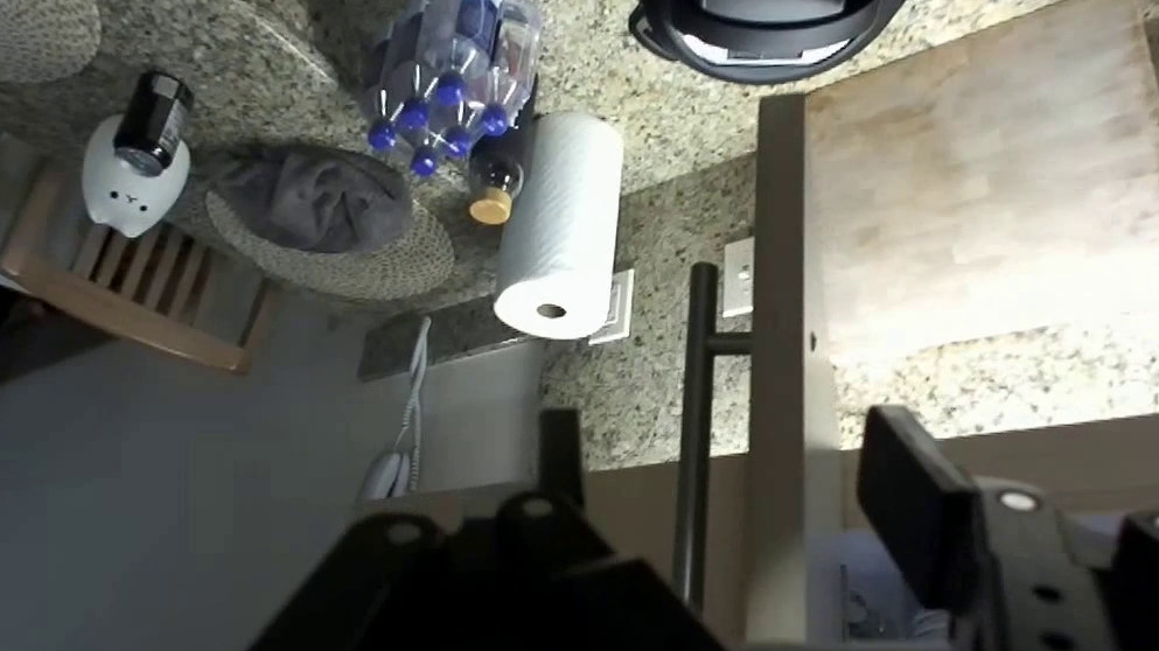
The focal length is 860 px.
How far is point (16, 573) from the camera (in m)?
2.33
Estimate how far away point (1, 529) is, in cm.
251.1
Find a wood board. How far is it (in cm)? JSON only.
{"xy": [997, 208], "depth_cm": 88.3}
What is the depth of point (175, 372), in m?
2.24
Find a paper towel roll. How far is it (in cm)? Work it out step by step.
Pixel: (556, 257)
Edges: (548, 337), (571, 113)
Apparent span = sqrt((571 - 548)^2 + (337 - 113)^2) = 225 px
Real span: about 30.3 cm
Distance = focal length * real span / apparent span = 860 * 30.3 / 225 = 115.8 cm
